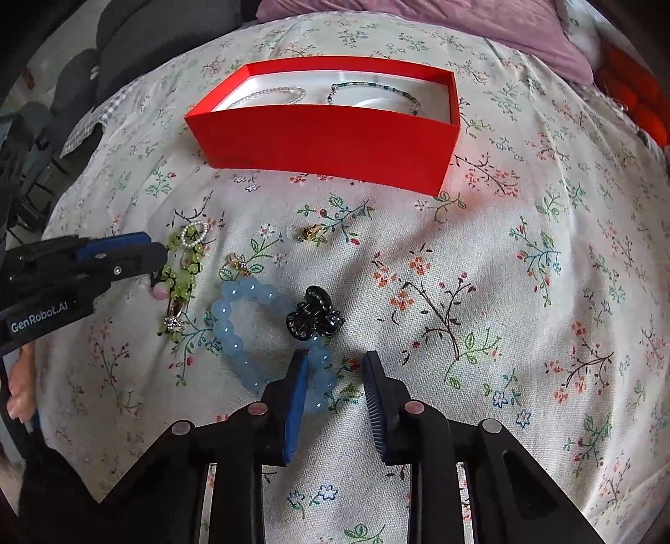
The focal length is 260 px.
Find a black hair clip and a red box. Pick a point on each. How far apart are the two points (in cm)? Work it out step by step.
Black hair clip: at (315, 314), depth ~ 11.5 cm
Red box: at (366, 144), depth ~ 12.7 cm
Offset across the image ~ 9.7 cm
Depth offset = 12.7 - 11.5 = 1.2 cm
Straight-line distance = sqrt(offset across the image**2 + depth offset**2) = sqrt(9.7**2 + 1.2**2) = 9.8 cm
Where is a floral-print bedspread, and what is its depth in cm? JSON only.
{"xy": [515, 295], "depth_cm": 11.8}
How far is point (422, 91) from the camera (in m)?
0.136
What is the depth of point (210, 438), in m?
0.063
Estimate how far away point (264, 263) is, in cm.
14.1
